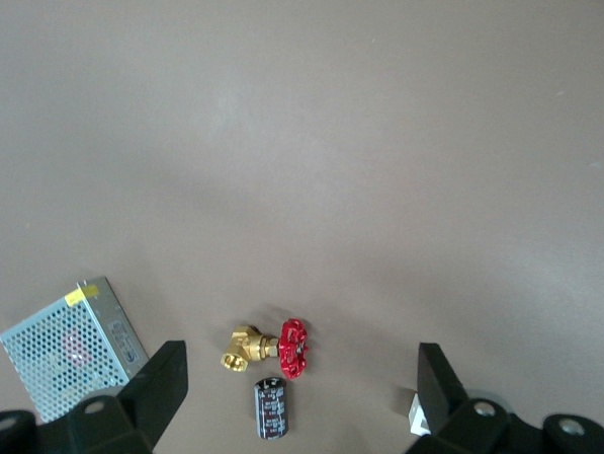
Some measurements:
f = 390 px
Input: In the end effector's frame, what is the left/right and up/down move toward the electrolytic capacitor at 270,388? In centimeters, please. Tell me briefly.
Output: 4.2 centimetres left and 11.5 centimetres down, then it's aligned.
Input: what's the forward distance to the valve at 248,347 from the fingertips along the tool axis
In centimeters, please. Tell me briefly.
Output: Around 18.6 centimetres to go.
Input: How much approach distance remains between the fingertips and the electrolytic capacitor at 270,388? In centimeters, please. Tell me briefly.
Output: About 18.8 centimetres along the axis.
